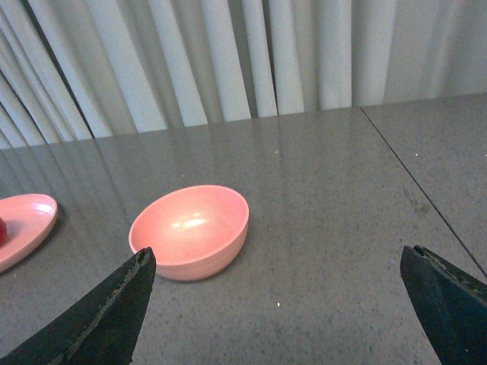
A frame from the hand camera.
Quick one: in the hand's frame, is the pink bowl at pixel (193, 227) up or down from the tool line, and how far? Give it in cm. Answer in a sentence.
Move 17.7 cm down.

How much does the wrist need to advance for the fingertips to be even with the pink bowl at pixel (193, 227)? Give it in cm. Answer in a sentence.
That'd be 24.1 cm.

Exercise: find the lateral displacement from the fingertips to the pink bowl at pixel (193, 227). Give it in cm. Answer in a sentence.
It comes to 7.5 cm to the left.

